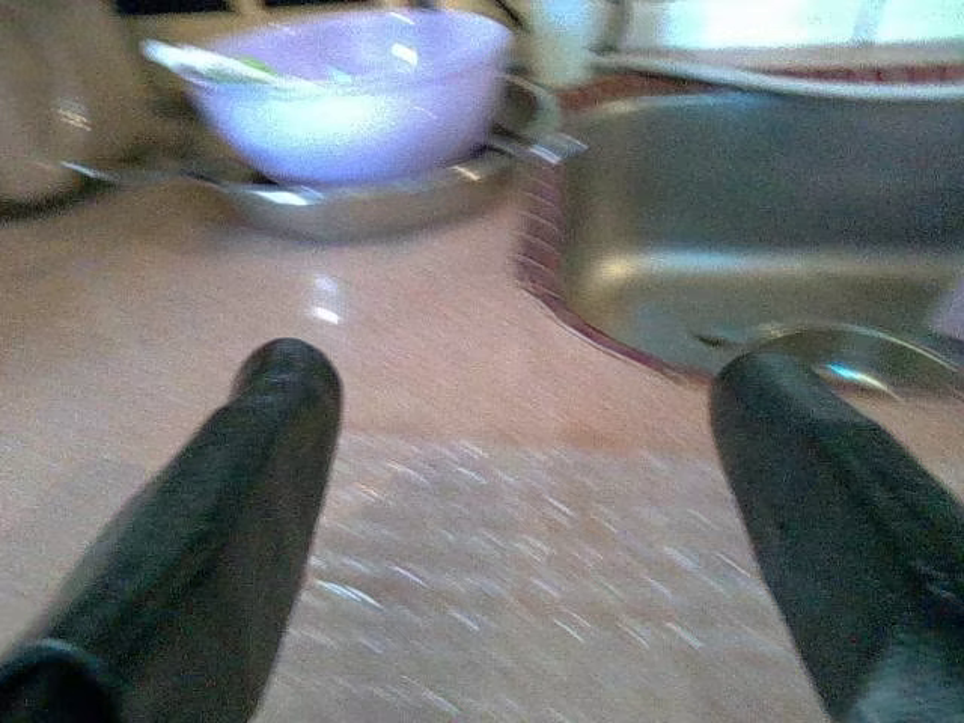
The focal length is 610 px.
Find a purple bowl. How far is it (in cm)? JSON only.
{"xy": [407, 94], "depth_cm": 22.8}
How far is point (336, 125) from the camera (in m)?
0.23
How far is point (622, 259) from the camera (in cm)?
47.1
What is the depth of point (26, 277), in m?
0.26
